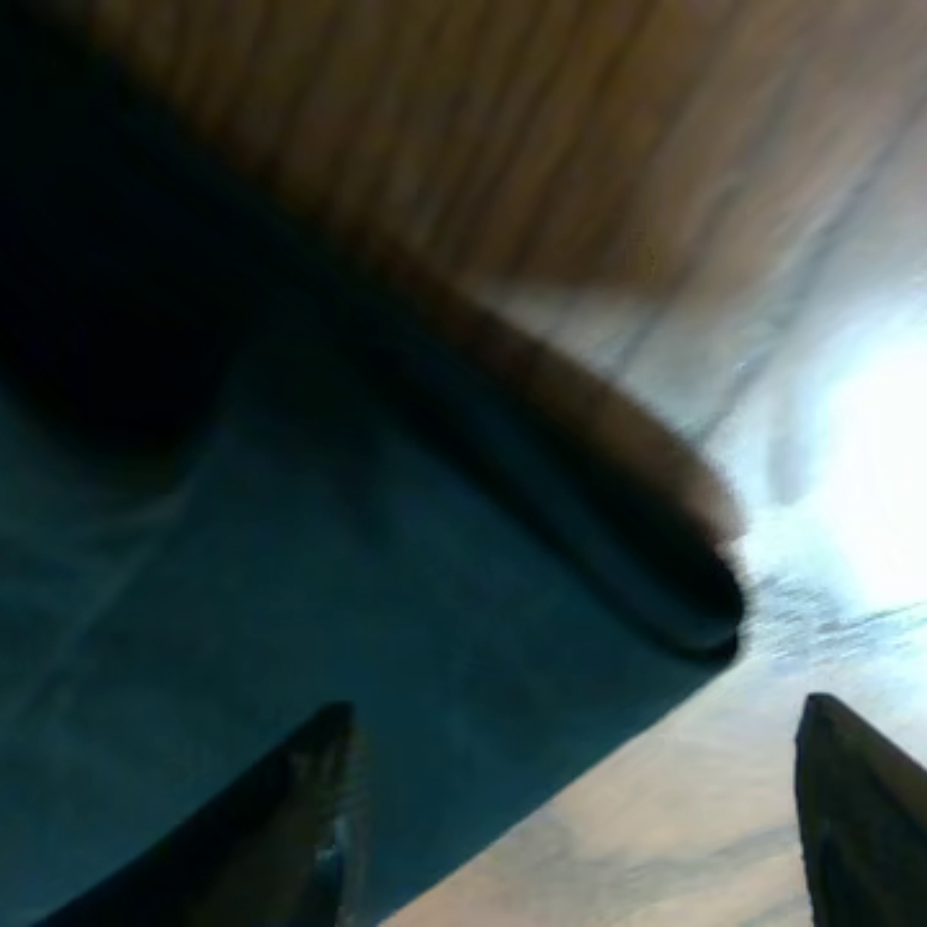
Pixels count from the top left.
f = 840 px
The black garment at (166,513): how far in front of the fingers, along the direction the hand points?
0.038 m.

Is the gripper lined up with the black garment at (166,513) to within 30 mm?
No.

